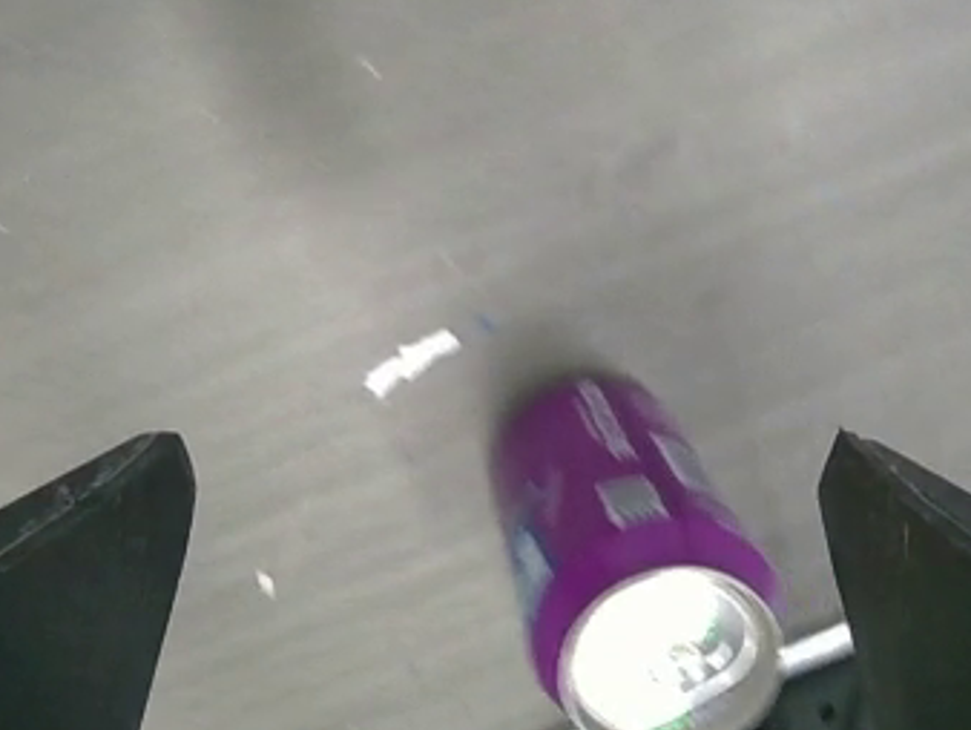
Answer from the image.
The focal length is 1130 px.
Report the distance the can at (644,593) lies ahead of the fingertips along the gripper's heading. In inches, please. 1.5 inches from the fingertips.
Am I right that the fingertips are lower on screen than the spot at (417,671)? No.
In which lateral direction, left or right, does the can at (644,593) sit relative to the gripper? I'd say right.
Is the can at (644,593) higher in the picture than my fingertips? No.
